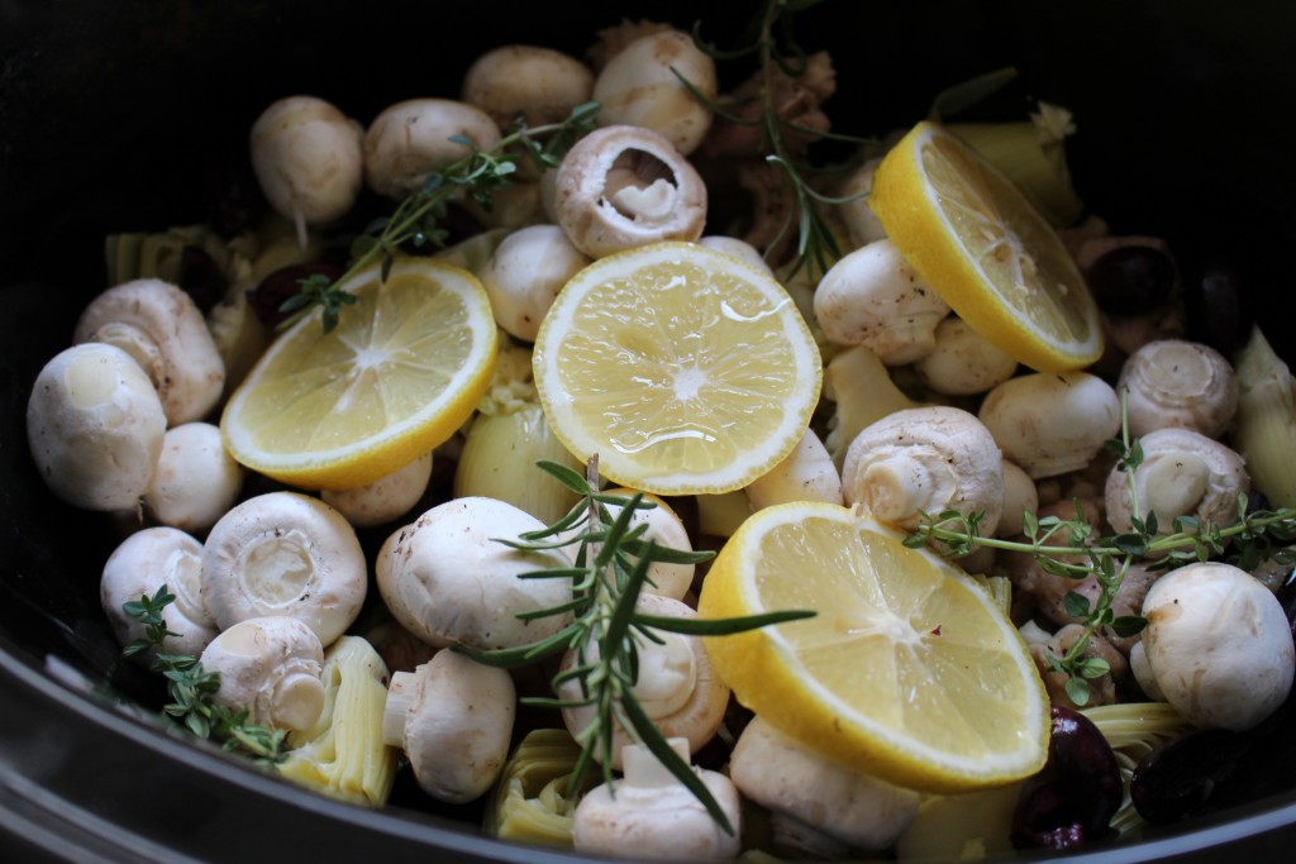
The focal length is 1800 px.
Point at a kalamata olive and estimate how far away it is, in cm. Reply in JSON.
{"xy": [1071, 789], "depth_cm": 31.1}
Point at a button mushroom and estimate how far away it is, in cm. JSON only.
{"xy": [471, 577], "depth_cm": 30.9}
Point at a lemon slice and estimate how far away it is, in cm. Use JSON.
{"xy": [875, 652], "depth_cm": 30.6}
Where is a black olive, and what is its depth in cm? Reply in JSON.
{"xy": [1132, 280], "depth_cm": 37.9}
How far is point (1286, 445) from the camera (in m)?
0.357
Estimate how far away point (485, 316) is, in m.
0.360
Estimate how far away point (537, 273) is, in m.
0.365
